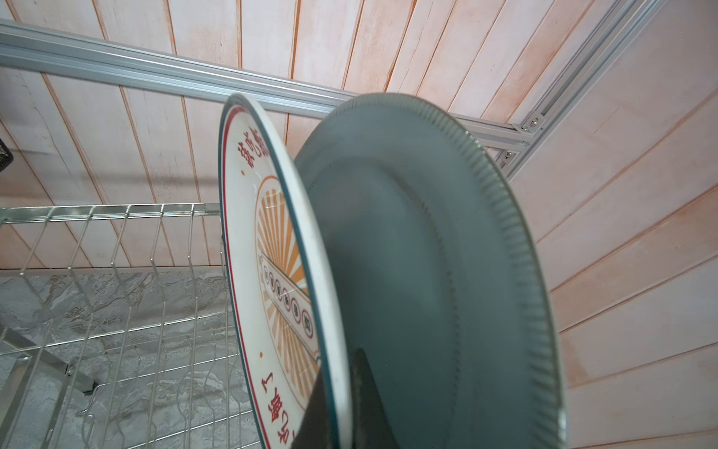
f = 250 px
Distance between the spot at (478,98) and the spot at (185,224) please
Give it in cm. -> 56.5 cm
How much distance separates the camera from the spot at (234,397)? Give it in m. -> 0.401 m
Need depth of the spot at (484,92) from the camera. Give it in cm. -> 42.3 cm
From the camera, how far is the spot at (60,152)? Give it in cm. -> 32.3 cm
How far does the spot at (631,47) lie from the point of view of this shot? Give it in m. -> 0.374 m
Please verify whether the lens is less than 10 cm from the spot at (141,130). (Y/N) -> N
